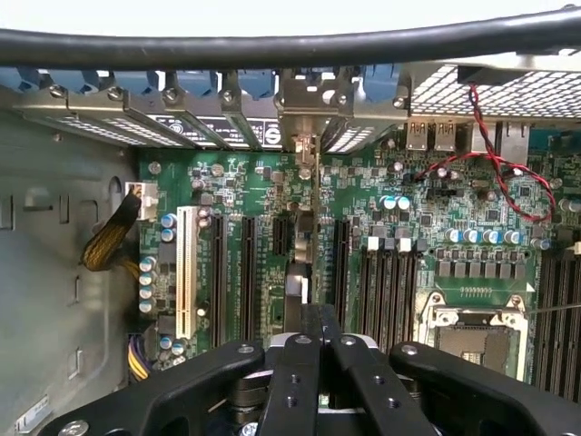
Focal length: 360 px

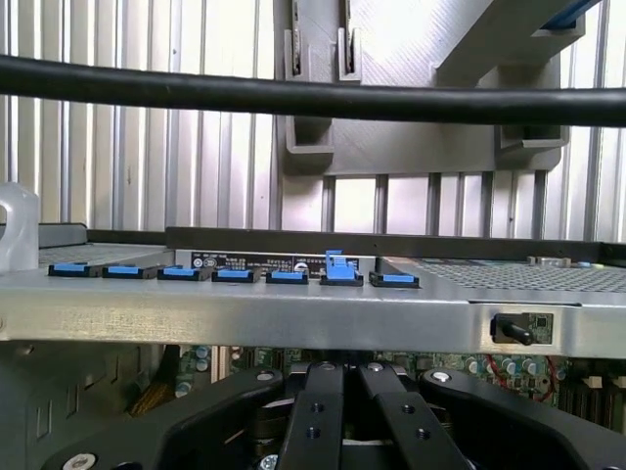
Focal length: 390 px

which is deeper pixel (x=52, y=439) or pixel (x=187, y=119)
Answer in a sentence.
Pixel (x=187, y=119) is further.

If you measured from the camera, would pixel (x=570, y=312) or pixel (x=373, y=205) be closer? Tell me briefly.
Pixel (x=570, y=312), by the look of it.

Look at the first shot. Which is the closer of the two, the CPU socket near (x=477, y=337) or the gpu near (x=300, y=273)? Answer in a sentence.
It looks like the gpu is nearer.

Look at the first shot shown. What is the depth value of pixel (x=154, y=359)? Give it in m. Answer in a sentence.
Pixel (x=154, y=359) sits about 0.238 m away.

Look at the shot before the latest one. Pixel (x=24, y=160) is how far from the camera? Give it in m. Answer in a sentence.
I'd estimate 0.144 m.

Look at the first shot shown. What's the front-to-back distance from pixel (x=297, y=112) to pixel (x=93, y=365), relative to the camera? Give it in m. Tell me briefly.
0.075 m farther.

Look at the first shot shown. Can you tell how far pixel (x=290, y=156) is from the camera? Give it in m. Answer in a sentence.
It's roughly 0.239 m from the lens.

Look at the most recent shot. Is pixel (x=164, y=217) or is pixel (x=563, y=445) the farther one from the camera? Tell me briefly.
Pixel (x=164, y=217), I'd say.

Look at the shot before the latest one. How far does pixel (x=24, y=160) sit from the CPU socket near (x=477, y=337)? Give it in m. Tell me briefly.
Somewhere around 0.279 m.

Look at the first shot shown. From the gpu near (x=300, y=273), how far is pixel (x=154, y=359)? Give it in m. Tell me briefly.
About 0.133 m.

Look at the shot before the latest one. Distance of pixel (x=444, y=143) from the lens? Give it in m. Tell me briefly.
Approximately 0.222 m.

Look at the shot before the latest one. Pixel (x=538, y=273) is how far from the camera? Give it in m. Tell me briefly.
Roughly 0.244 m.

